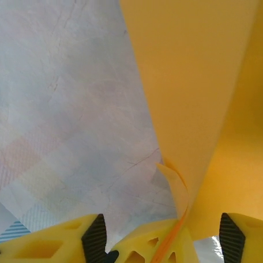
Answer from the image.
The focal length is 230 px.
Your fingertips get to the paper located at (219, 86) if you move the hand 0.03 m to the right, 0.05 m up and 0.03 m forward.
